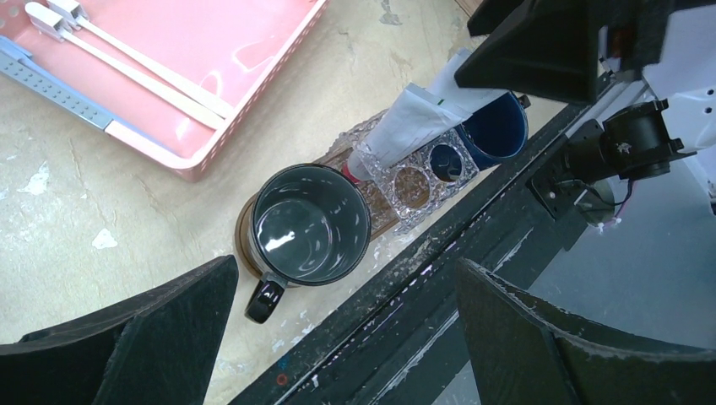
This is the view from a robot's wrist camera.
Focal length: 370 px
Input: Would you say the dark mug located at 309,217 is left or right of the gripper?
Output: Left.
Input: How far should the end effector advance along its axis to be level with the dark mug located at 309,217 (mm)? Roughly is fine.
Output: Approximately 139mm.
